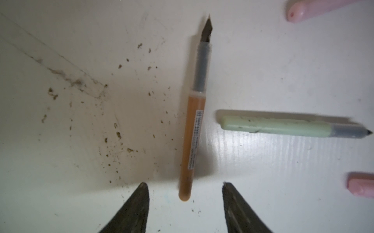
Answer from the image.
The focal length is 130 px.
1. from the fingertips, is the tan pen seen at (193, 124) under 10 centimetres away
Yes.
